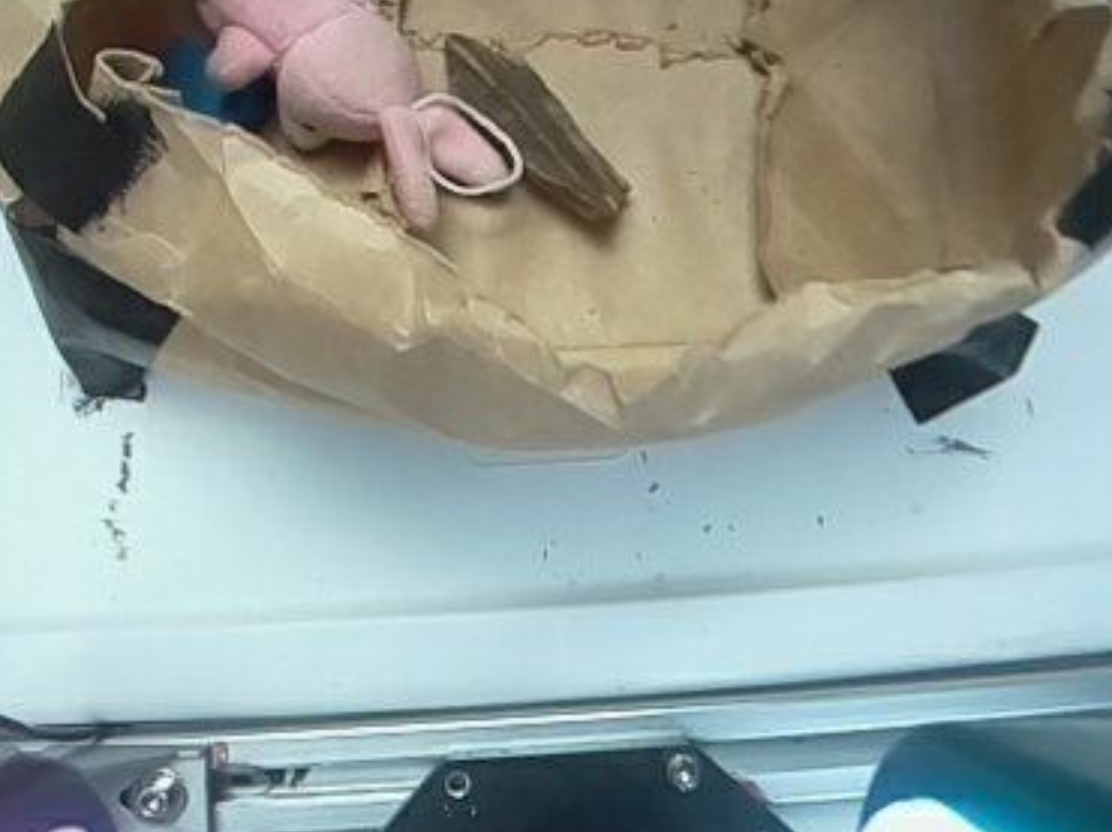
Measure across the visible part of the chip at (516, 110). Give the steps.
Physical size ≈ 7.1 cm
Endpoints: (454, 34), (611, 227)
Size in pixels = √((611 - 454)² + (227 - 34)²) = 249 px
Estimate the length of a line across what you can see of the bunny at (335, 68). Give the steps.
Physical size ≈ 3.8 cm
Endpoints: (277, 112), (393, 26)
Size in pixels = √((393 - 277)² + (112 - 26)²) = 144 px
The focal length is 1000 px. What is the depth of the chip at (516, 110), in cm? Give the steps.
Distance from the camera = focal length · physical size / size in pixels = 1000 · 7.1 / 249 = 28.5 cm
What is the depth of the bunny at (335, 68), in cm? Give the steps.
Distance from the camera = focal length · physical size / size in pixels = 1000 · 3.8 / 144 = 26.4 cm
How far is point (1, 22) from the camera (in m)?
0.174
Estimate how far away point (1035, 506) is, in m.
0.277
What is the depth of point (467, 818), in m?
0.263
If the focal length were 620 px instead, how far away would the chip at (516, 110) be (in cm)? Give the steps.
Distance from the camera = focal length · physical size / size in pixels = 620 · 7.1 / 249 = 17.7 cm
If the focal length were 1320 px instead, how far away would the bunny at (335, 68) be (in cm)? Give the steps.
Distance from the camera = focal length · physical size / size in pixels = 1320 · 3.8 / 144 = 34.8 cm
